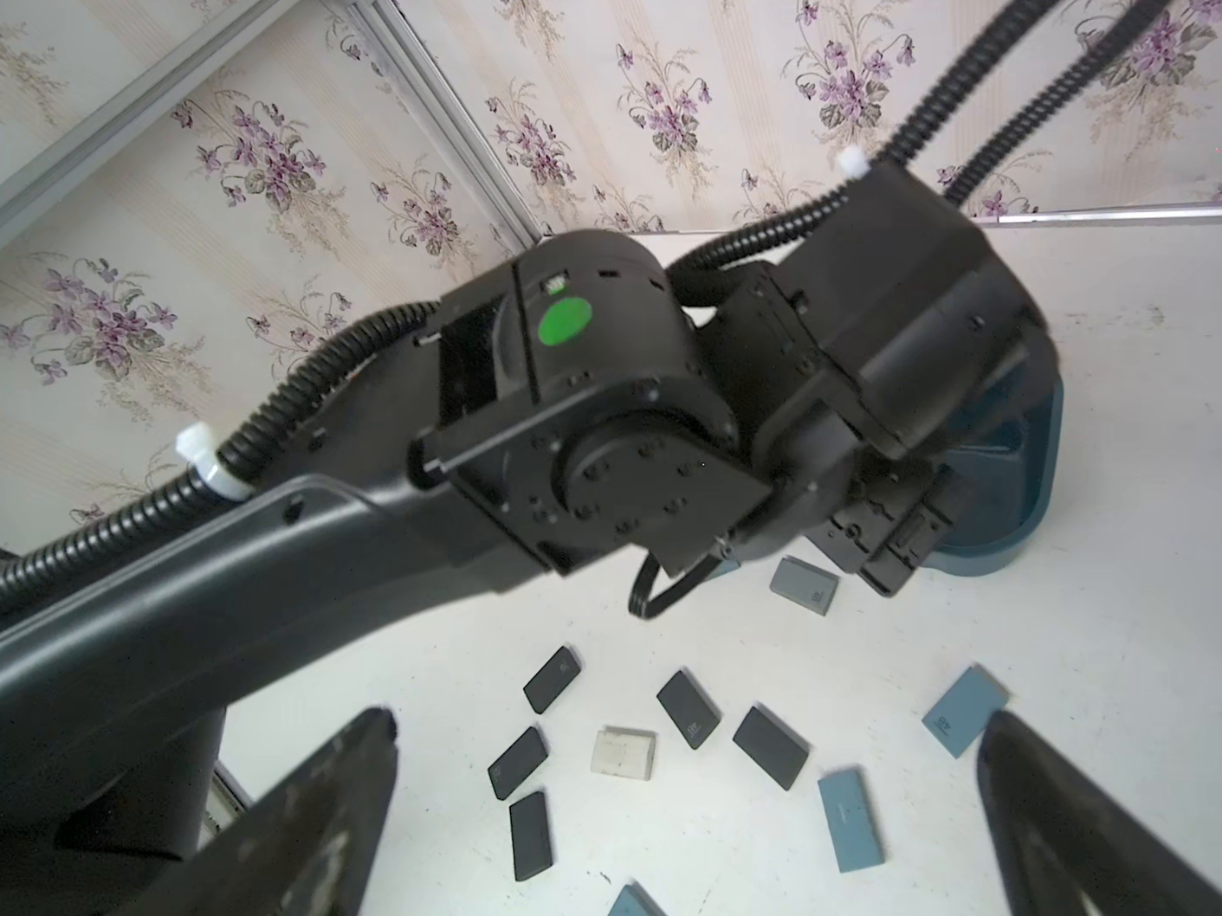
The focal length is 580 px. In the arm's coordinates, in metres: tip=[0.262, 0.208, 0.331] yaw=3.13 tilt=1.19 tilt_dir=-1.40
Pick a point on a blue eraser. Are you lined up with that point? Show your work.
Blue eraser: pixel (973, 701)
Where the gripper would land if lowered straight down: (907, 875)
Error right in the image ≈ 0.057 m
Error up in the image ≈ 0.078 m
Image right, in the arm's axes = (cos(yaw), sin(yaw)) = (cos(3.13), sin(3.13)) = (-1.000, 0.012)
Image up, in the arm's axes = (-sin(yaw), cos(yaw)) = (-0.012, -1.000)
Move = error right × image right + error up × image up = 0.057 × (-1.000, 0.012) + 0.078 × (-0.012, -1.000) = (-0.058, -0.077) m
New position = tip + move = (0.262, 0.208) + (-0.058, -0.077) = (0.204, 0.131) m
Length of the move = √((-0.058)² + (-0.077)²) = 0.096 m
Lined up (within 0.02 m)? 0.096 ≥ 0.02, so no
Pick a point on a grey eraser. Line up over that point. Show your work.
Grey eraser: pixel (804, 582)
Where the gripper would land if lowered straight down: (907, 875)
Error right in the image ≈ -0.033 m
Error up in the image ≈ 0.163 m
Image right, in the arm's axes = (cos(yaw), sin(yaw)) = (cos(3.13), sin(3.13)) = (-1.000, 0.012)
Image up, in the arm's axes = (-sin(yaw), cos(yaw)) = (-0.012, -1.000)
Move = error right × image right + error up × image up = -0.033 × (-1.000, 0.012) + 0.163 × (-0.012, -1.000) = (0.031, -0.163) m
New position = tip + move = (0.262, 0.208) + (0.031, -0.163) = (0.293, 0.045) m
Length of the move = √(0.031² + (-0.163)²) = 0.166 m
Lined up to begin with (within 0.02 m)? 0.166 ≥ 0.02, so no
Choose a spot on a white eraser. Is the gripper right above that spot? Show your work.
White eraser: pixel (626, 748)
Where the gripper would land if lowered straight down: (907, 875)
Error right in the image ≈ -0.176 m
Error up in the image ≈ 0.069 m
Image right, in the arm's axes = (cos(yaw), sin(yaw)) = (cos(3.13), sin(3.13)) = (-1.000, 0.012)
Image up, in the arm's axes = (-sin(yaw), cos(yaw)) = (-0.012, -1.000)
Move = error right × image right + error up × image up = -0.176 × (-1.000, 0.012) + 0.069 × (-0.012, -1.000) = (0.175, -0.071) m
New position = tip + move = (0.262, 0.208) + (0.175, -0.071) = (0.437, 0.137) m
Length of the move = √(0.175² + (-0.071)²) = 0.189 m
Lined up (within 0.02 m)? 0.189 ≥ 0.02, so no
